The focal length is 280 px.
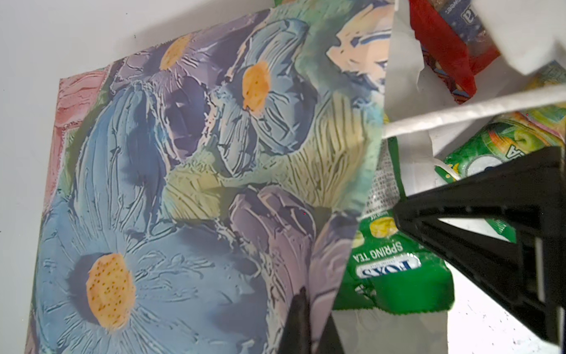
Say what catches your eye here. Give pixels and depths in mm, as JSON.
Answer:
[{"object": "floral paper bag", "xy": [190, 185], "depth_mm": 143}]

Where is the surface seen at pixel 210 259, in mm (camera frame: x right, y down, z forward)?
(-31, 33, 132)

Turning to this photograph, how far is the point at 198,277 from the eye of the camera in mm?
133

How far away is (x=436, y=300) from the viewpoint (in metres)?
0.167

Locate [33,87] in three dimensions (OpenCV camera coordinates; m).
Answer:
(-0.316, -0.108, 0.377)

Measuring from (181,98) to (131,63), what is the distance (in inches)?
2.41

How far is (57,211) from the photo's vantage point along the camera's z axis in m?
0.189

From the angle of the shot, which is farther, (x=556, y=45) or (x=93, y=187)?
(x=93, y=187)

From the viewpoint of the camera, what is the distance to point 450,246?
0.463 feet

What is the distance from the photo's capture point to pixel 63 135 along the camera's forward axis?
0.666ft

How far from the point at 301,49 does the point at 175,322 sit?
0.411 feet

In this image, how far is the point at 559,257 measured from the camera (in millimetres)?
93

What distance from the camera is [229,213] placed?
0.131 meters

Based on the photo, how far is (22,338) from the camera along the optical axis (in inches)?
13.98

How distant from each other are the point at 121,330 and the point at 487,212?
17.5 cm

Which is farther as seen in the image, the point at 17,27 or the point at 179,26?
the point at 17,27

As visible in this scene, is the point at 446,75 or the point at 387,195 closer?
the point at 387,195

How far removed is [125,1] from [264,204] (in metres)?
0.375
